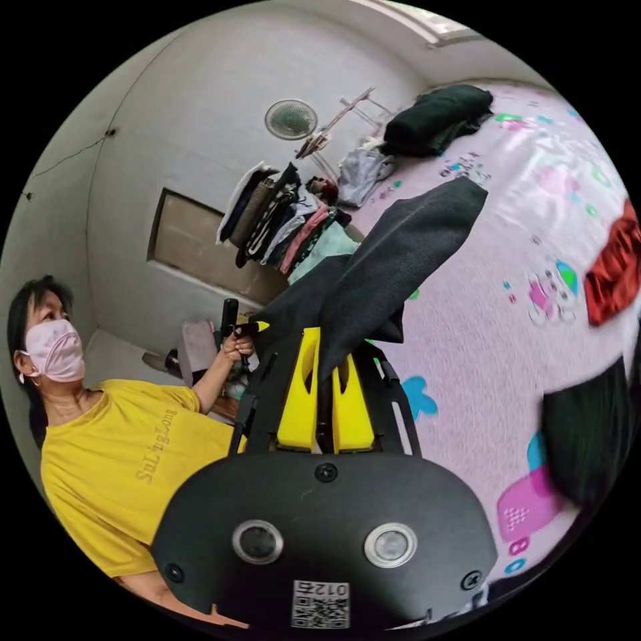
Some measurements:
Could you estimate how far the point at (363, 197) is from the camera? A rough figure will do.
Approximately 32 inches.
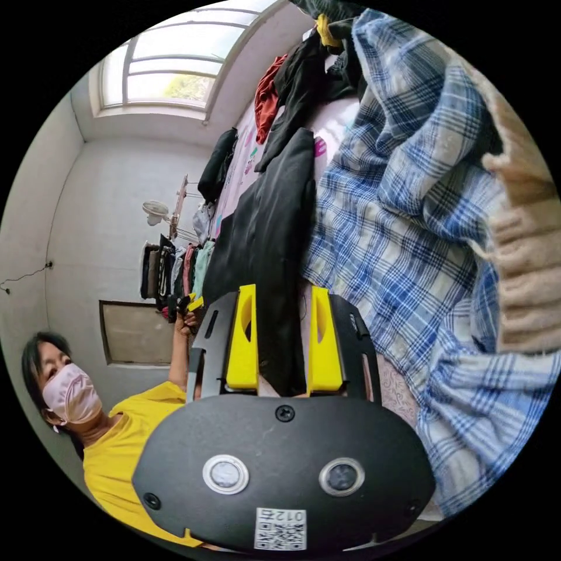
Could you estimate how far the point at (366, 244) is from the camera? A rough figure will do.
Approximately 6 inches.
